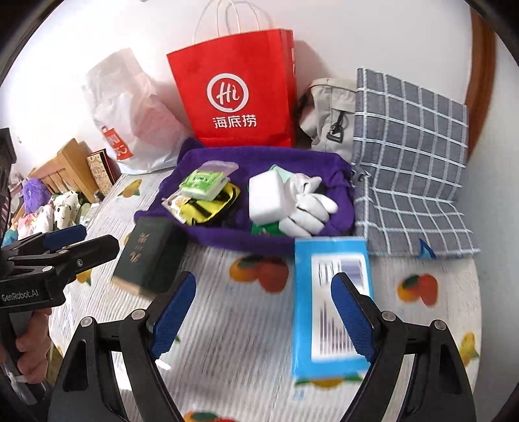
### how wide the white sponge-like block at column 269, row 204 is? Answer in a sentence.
A gripper closing on the white sponge-like block at column 269, row 204 needs an opening of about 0.056 m.

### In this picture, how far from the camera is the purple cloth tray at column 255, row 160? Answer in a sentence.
The camera sees the purple cloth tray at column 255, row 160 at a depth of 0.398 m.

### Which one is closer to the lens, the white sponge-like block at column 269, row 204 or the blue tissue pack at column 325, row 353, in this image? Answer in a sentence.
Of the white sponge-like block at column 269, row 204 and the blue tissue pack at column 325, row 353, the shallower in depth is the blue tissue pack.

